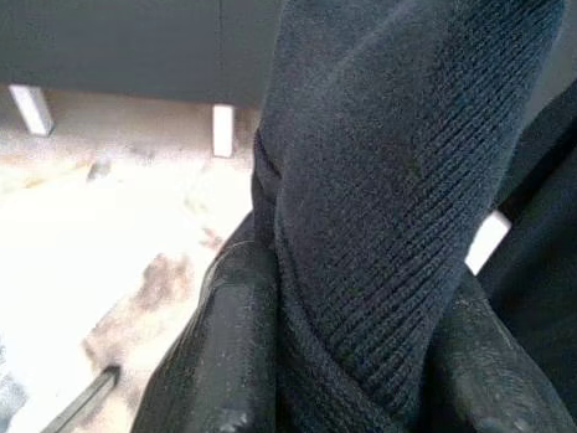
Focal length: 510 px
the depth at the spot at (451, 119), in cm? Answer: The depth is 6.0 centimetres.
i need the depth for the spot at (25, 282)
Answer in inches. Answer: It's roughly 34.5 inches from the lens.
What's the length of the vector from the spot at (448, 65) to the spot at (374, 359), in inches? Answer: Close to 1.5 inches.
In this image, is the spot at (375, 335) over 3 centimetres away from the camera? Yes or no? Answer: yes
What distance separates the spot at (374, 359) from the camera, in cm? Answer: It's 6.1 centimetres away.
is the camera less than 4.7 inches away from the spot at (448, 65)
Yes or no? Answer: yes
